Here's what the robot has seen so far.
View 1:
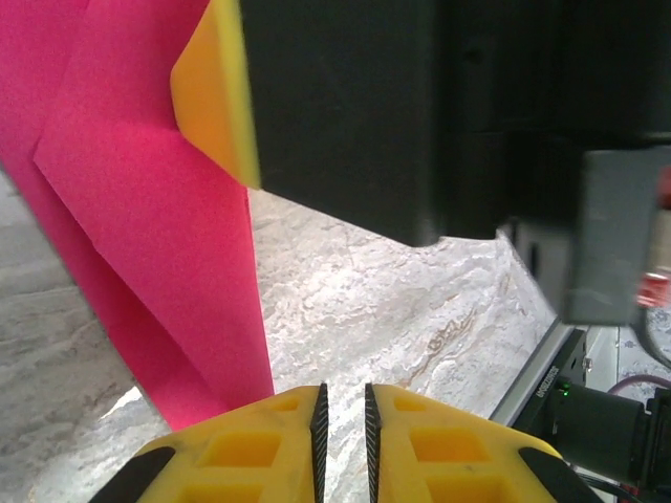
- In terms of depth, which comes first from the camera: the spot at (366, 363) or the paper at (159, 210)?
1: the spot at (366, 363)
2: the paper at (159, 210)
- 2
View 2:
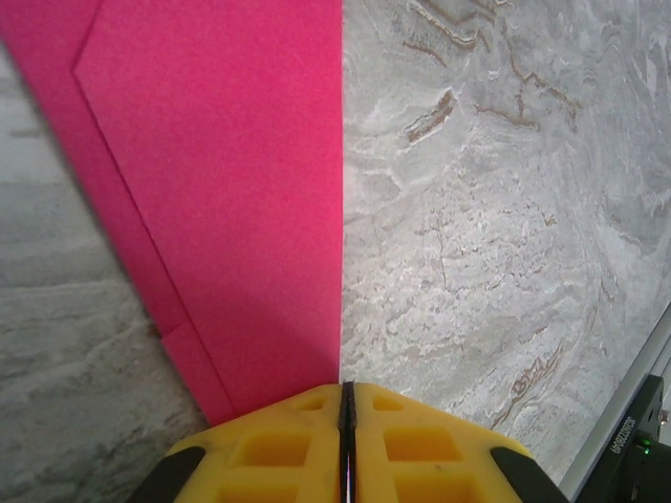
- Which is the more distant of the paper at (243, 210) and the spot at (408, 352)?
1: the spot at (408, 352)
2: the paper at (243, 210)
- 1
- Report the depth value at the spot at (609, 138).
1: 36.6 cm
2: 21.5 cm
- 2
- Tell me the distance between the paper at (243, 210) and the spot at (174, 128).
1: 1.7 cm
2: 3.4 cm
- 1
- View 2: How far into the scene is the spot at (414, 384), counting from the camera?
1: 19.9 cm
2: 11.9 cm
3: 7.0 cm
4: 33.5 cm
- 2
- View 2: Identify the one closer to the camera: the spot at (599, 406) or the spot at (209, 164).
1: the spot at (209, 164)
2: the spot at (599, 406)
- 1
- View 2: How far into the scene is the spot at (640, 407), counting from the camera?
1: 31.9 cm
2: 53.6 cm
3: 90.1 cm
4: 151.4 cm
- 1
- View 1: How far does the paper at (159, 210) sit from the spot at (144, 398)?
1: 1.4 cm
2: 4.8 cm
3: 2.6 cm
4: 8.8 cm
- 2
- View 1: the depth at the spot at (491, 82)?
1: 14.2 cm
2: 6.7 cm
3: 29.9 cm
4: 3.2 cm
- 2
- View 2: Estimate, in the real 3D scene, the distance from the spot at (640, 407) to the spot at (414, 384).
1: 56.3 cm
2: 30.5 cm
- 2
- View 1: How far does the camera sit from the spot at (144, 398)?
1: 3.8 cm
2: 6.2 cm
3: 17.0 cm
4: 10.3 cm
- 4
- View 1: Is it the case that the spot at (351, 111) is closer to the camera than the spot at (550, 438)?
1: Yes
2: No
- 1
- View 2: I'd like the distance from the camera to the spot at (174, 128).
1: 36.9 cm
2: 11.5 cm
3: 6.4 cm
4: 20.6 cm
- 3
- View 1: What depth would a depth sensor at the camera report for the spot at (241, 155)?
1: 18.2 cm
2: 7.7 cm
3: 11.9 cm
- 2
